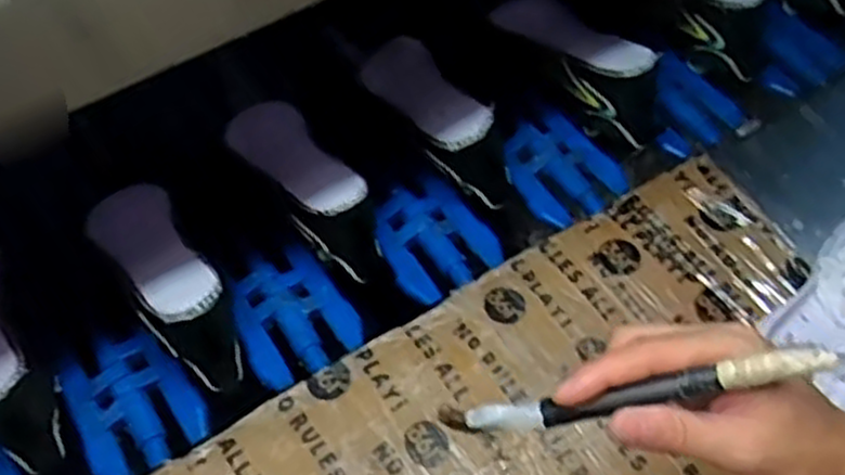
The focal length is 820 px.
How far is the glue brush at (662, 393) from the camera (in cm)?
38.4
